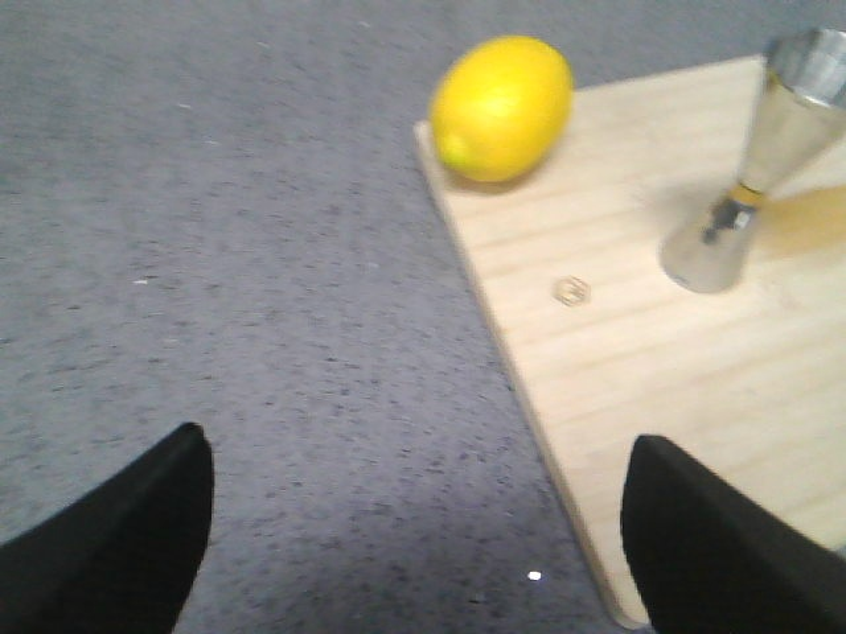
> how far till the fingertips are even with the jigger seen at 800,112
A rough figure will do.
Looks like 139 mm.
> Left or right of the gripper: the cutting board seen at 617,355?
Confirmed: right.
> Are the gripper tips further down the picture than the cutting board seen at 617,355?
Yes.
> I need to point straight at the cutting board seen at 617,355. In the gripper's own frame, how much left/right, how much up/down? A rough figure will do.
The gripper should go 90 mm right and 58 mm down.
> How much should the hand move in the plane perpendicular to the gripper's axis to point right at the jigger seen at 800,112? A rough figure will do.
Correction is 135 mm right and 49 mm up.
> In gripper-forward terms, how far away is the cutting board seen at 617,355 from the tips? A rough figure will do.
165 mm from the fingertips.
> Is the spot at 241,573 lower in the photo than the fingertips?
Yes.
